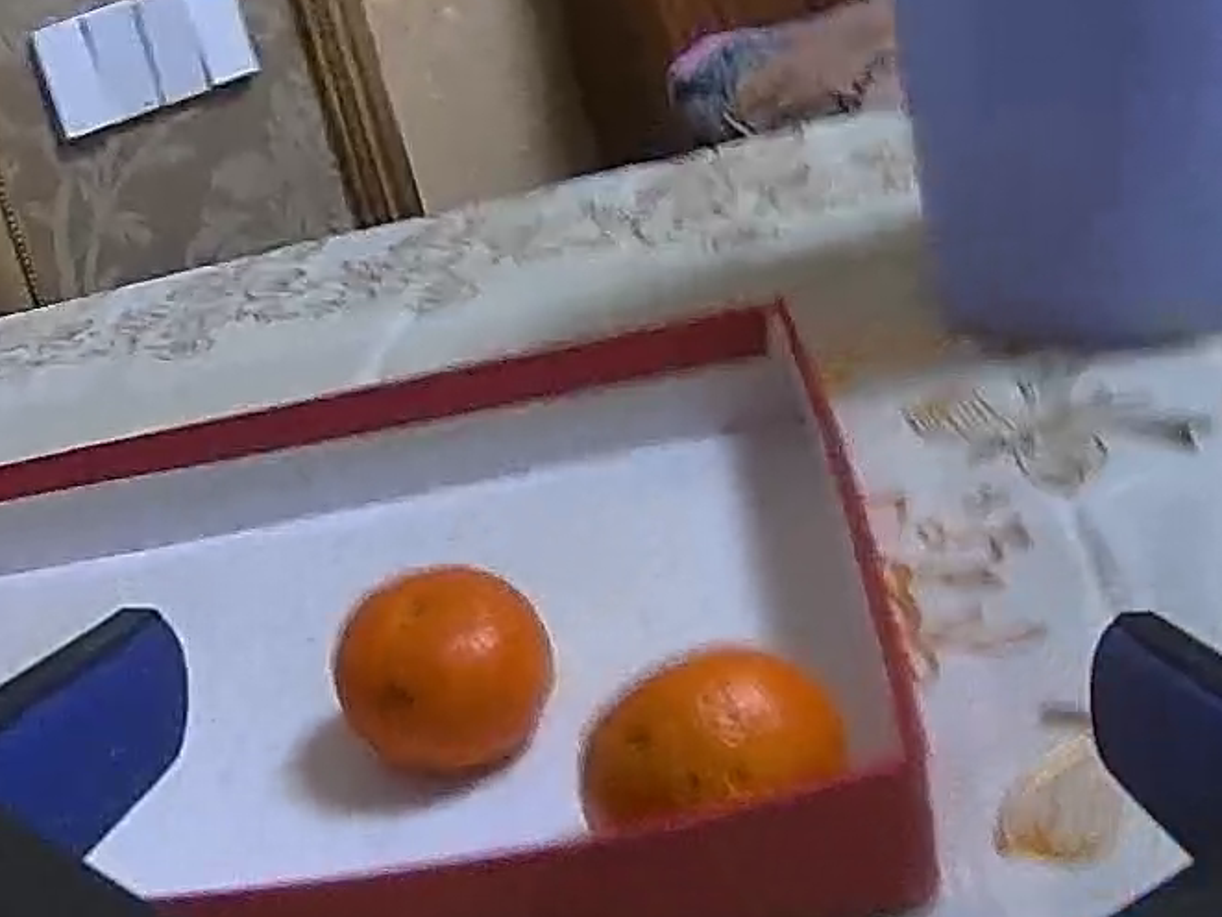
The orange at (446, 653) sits 25.7 centimetres from the camera.
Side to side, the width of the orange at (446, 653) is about 4.4 centimetres.
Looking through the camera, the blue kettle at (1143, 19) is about 35.3 centimetres away.
